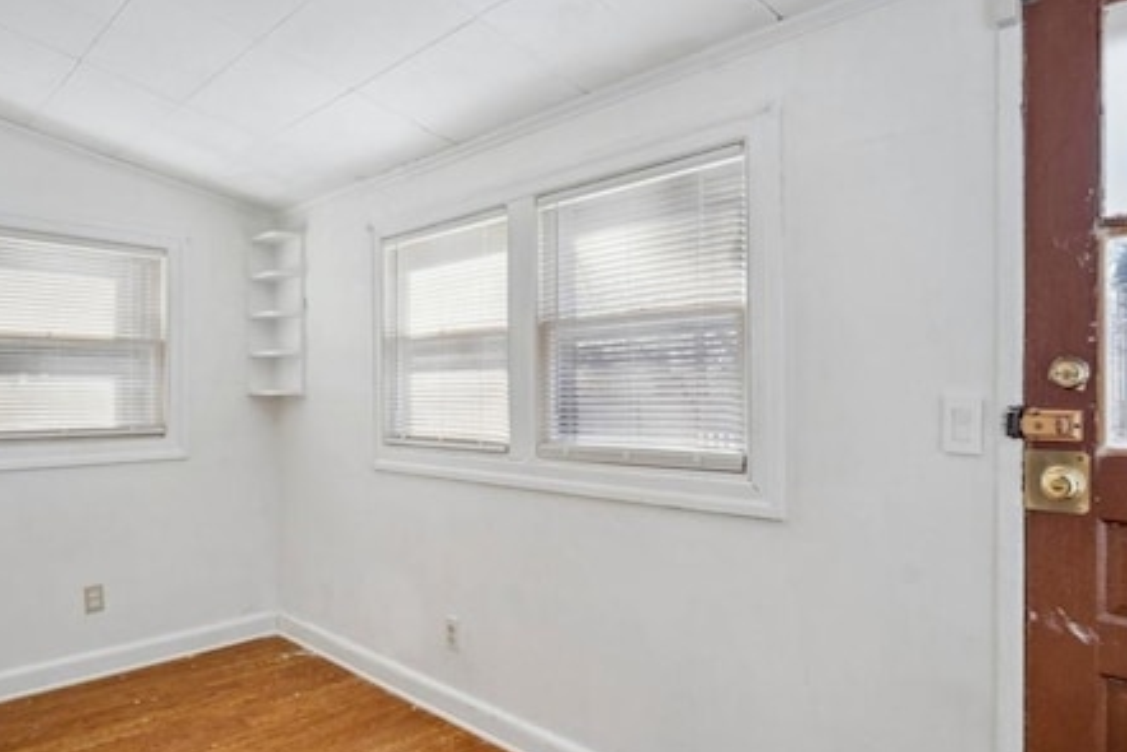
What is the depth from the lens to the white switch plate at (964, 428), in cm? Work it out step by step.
Edge pixels: (961, 392), (961, 455)
Real size across the view ≈ 14.4 cm
Size in the image = 455 − 392 = 63 px
Focal length ≈ 710 px
Distance = focal length × real size / size in the image = 710 × 14.4 / 63 = 162.3 cm
